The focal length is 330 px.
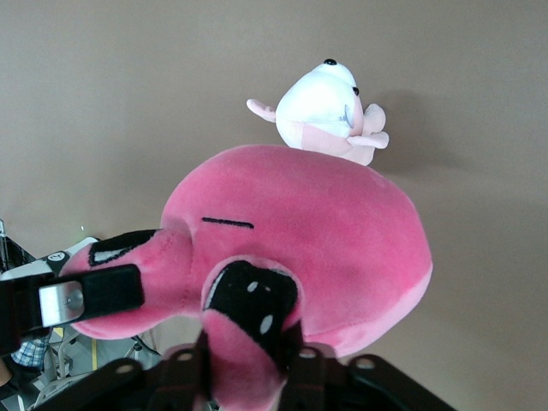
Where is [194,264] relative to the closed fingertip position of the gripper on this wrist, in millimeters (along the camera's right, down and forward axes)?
(-30, -31, 3)

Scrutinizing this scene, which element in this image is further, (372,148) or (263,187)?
(372,148)

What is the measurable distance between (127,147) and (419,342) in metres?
0.746

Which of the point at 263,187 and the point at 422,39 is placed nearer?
the point at 263,187

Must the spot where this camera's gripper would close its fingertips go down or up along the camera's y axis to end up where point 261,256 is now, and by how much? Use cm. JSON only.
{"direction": "up", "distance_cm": 3.6}

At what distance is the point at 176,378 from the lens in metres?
0.100

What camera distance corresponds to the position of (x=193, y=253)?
16.8 cm

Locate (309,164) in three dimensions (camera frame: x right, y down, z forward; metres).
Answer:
(0.018, -0.023, 0.181)

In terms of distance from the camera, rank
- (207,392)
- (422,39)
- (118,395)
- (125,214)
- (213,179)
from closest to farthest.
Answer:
(118,395) < (207,392) < (213,179) < (422,39) < (125,214)

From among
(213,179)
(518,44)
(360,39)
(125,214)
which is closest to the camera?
(213,179)

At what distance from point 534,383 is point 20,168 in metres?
1.442

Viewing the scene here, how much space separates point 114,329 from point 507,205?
1.557ft

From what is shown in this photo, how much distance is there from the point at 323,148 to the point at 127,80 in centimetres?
57.2

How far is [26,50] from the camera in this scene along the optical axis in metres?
0.922

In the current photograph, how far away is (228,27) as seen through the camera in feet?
1.899

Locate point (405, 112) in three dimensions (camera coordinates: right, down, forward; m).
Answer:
(0.184, -0.134, 0.468)

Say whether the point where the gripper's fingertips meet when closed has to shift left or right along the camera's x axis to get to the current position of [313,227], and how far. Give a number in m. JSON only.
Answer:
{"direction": "right", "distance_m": 0.029}

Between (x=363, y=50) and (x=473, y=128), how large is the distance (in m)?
0.186

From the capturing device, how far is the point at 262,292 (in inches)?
5.14

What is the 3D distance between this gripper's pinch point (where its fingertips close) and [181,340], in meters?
0.807

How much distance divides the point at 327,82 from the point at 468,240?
0.989 feet

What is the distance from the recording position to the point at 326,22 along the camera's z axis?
493 mm

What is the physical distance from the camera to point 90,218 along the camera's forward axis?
3.164 feet

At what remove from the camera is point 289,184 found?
16.9 cm

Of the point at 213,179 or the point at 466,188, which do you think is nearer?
the point at 213,179

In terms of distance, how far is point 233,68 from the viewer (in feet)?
1.947

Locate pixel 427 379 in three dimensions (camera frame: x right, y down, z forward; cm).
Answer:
(25.4, 28.9, 54.9)
